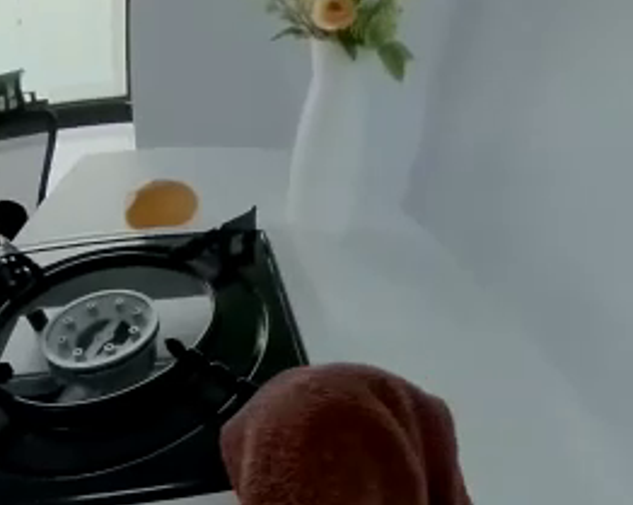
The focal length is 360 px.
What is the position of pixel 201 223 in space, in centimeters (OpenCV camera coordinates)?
(-15.7, -4.4, 51.2)

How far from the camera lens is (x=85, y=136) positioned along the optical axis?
133.1cm

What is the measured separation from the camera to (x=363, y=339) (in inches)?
13.37

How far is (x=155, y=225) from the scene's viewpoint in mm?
457

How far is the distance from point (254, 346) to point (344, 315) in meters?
0.192

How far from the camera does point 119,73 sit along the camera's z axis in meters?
1.330

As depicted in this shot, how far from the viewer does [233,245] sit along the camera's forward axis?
0.908ft

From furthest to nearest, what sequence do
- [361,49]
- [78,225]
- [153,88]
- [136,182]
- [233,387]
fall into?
[153,88] > [136,182] > [78,225] > [361,49] > [233,387]

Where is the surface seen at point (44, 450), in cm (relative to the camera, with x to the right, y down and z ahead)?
(-11.8, 7.3, 11.9)

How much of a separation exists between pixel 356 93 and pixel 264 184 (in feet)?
0.890

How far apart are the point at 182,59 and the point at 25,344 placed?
3.939 ft

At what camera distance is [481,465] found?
0.231m

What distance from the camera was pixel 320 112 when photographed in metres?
0.468

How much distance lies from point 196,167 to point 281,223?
0.293 meters

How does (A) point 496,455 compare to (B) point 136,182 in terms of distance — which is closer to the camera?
(A) point 496,455

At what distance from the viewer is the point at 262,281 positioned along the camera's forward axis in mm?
243

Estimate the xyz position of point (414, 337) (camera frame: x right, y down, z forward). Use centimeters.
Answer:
(10.0, 8.3, 35.5)

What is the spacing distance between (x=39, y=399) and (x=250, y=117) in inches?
48.69

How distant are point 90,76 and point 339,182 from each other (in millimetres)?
1349

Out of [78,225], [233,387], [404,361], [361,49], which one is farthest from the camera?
[78,225]

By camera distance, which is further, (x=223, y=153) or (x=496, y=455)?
(x=223, y=153)

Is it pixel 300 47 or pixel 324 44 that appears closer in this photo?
pixel 324 44

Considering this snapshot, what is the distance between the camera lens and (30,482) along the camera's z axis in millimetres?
106
